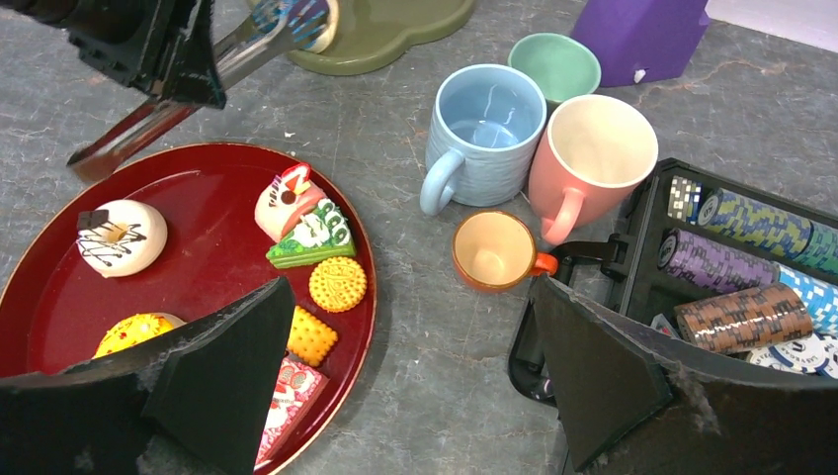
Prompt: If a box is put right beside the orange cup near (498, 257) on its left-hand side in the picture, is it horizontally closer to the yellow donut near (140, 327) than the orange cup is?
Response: yes

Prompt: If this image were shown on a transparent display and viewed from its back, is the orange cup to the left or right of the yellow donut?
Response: left

